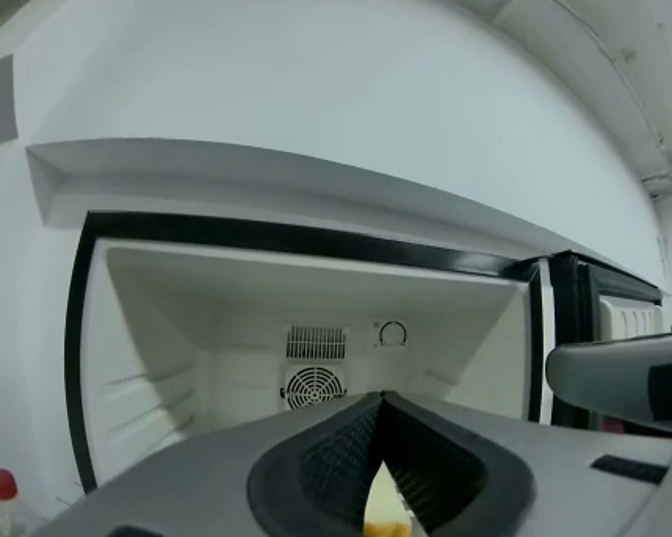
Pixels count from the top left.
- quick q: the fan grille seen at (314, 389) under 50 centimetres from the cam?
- Yes.
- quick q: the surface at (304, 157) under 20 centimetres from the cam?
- No.
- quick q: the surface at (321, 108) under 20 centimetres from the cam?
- No.
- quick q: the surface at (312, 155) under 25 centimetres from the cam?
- No.
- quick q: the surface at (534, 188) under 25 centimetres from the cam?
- No.
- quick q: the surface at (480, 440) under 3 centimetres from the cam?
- No.
